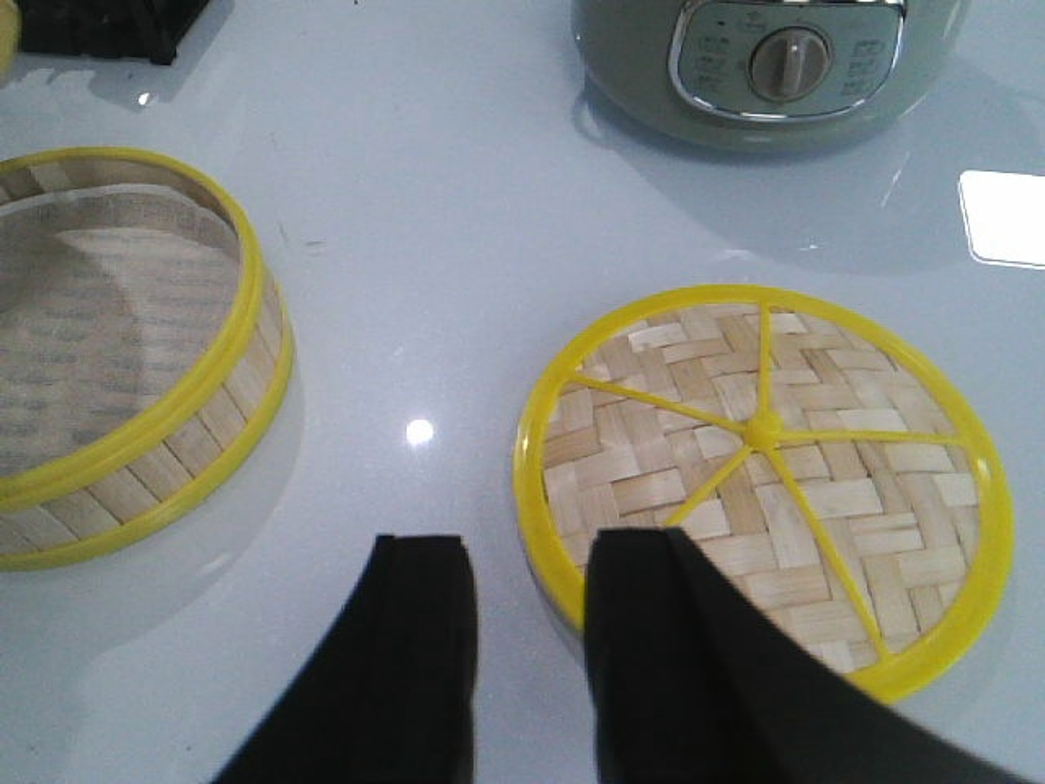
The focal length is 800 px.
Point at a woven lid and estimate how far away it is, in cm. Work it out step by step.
Pixel: (753, 417)
Edges: (522, 419), (1009, 537)
Apparent span = sqrt((1009 - 522)**2 + (537 - 419)**2) = 501 px
Physical span ~ 21.7 cm
Depth = focal length * physical span / apparent span = 800 * 21.7 / 501 = 34.7 cm
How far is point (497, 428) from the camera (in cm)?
41.0
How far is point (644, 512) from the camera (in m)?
0.347
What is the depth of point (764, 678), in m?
0.074
